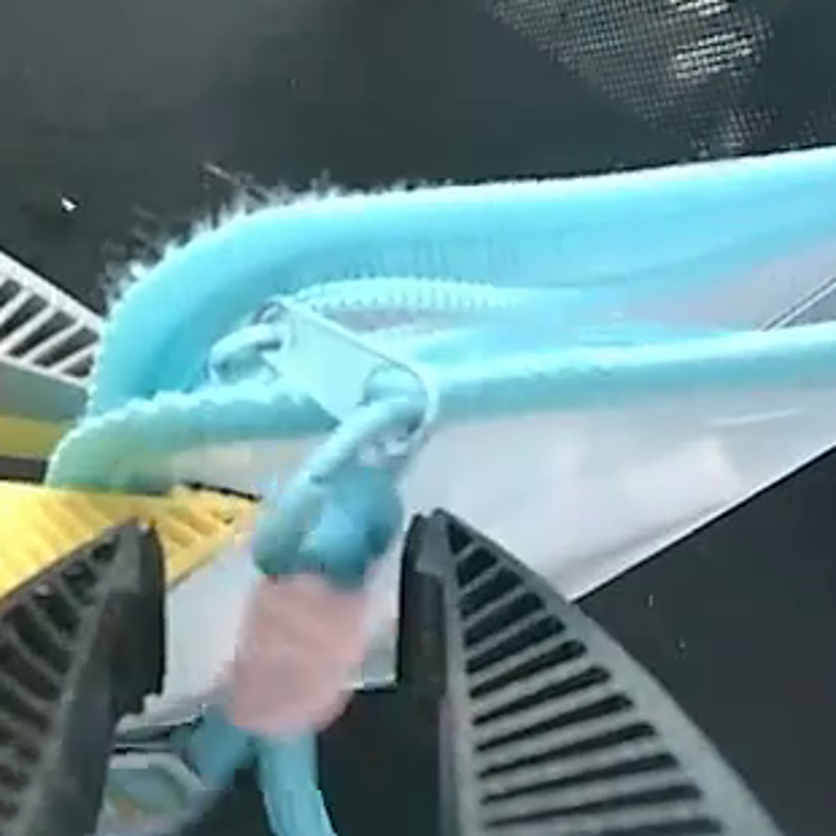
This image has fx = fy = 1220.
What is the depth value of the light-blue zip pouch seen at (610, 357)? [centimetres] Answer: Approximately 14.3 cm.
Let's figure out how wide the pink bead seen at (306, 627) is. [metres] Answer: Around 0.016 m, I'd say.
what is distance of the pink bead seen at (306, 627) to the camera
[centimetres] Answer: Maybe 14.8 cm.
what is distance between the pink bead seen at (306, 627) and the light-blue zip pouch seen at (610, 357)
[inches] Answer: That's roughly 1.9 in.
